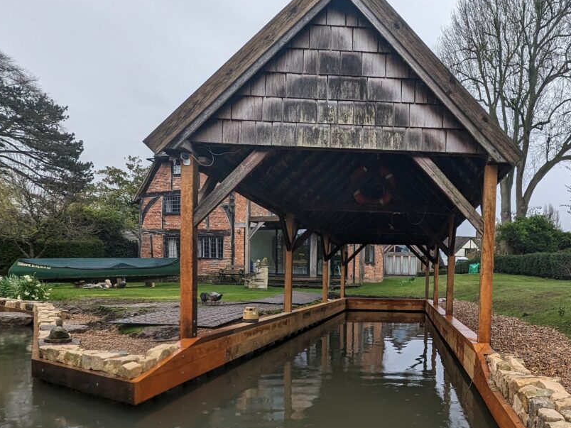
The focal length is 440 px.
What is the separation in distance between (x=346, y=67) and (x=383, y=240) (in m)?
10.2

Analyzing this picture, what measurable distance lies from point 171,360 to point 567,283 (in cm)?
1431

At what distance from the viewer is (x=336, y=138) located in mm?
5613

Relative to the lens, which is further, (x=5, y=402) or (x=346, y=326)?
(x=346, y=326)

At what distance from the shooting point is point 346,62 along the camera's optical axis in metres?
5.72

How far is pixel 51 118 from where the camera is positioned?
88.6ft

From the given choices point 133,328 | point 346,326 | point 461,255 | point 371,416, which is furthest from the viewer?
point 461,255

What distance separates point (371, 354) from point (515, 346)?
8.28 feet

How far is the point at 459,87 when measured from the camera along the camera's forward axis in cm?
539

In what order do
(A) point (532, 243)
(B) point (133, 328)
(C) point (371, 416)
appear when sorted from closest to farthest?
(C) point (371, 416) → (B) point (133, 328) → (A) point (532, 243)

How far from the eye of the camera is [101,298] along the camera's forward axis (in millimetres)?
12841

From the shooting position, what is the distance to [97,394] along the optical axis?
485 cm

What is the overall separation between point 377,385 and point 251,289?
488 inches

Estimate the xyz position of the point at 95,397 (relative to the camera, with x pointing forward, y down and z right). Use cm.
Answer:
(490, 209, -216)

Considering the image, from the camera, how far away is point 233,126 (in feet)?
18.5

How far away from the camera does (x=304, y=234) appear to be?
1009cm

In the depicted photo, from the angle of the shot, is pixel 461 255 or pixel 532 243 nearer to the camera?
pixel 532 243

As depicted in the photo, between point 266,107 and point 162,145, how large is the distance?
140 centimetres

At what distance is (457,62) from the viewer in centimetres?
2322

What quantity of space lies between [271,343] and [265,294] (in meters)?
6.59

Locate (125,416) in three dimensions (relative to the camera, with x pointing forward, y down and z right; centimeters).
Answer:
(441, 208, -164)

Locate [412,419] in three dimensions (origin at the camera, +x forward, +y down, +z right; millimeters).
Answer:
(4645, 2203, 1360)
